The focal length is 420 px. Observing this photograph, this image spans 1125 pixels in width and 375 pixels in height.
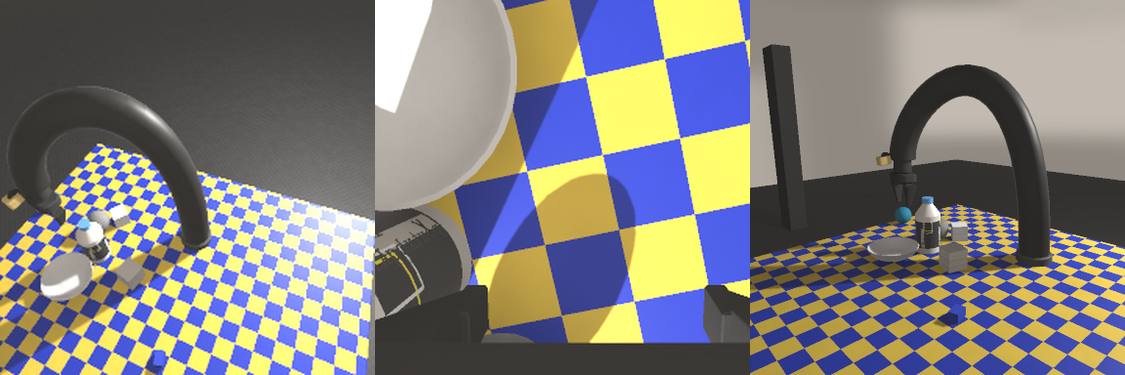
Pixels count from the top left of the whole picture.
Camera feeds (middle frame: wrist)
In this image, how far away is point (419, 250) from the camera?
0.194 m

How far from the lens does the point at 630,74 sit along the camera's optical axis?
21.8cm

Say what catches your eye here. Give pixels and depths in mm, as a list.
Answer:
- bowl (387, 68): 229 mm

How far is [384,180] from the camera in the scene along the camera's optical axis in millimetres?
225

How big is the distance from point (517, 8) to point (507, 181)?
0.300 ft

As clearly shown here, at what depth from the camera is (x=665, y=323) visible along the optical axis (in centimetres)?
23.5

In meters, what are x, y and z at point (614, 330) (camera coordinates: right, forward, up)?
(0.030, 0.239, -0.081)

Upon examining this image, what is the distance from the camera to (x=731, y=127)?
0.216 metres

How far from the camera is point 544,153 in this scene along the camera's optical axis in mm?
229

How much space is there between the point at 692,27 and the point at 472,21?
0.112m

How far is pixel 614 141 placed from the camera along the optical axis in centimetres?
22.4

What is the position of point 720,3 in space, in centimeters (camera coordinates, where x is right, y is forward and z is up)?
(8.1, 20.8, 9.5)

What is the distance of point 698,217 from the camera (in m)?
0.224
